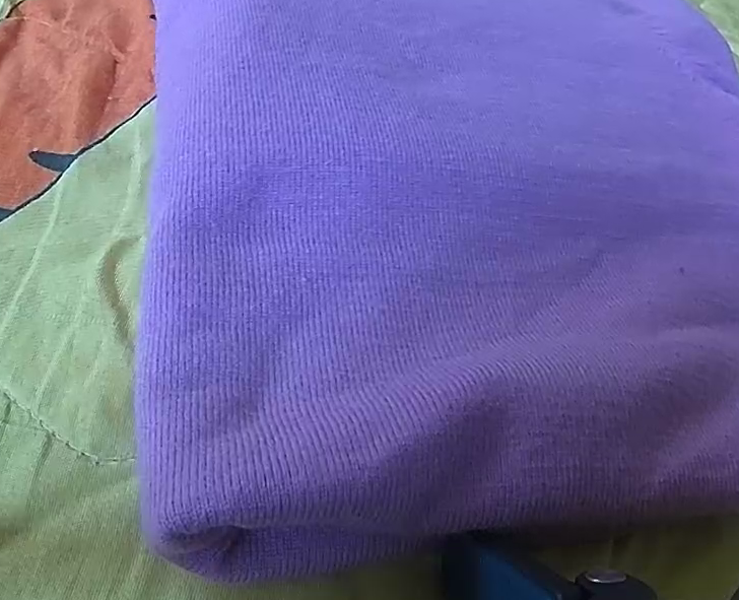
Prompt: Measure the straight-line distance from the point at x=551, y=247 to the point at x=738, y=125. In centimeters, please.
Response: 12.0cm

Prompt: Looking at this photo, what's the depth of the point at x=738, y=125 (centimeters)?
Response: 24.5cm

Prompt: Compute the norm of the vector from the point at x=286, y=423 to the point at x=153, y=509. In centimeters, please.
Response: 2.8cm

Prompt: Determine whether the point at x=153, y=509 or the point at x=349, y=213 is closer to the camera.
Response: The point at x=153, y=509

Prompt: What's the distance from my viewpoint to the point at x=646, y=288 (centimeters)?
Response: 18.2cm

Prompt: Depth estimate for the point at x=286, y=423, please. In centimeters, please.
Response: 13.2cm

Prompt: Please tell me the depth of the point at x=354, y=300 as seen from the camera. In centimeters, please.
Response: 15.9cm

Prompt: Depth of the point at x=551, y=247 from the viewer (centimeters)?
Response: 18.4cm

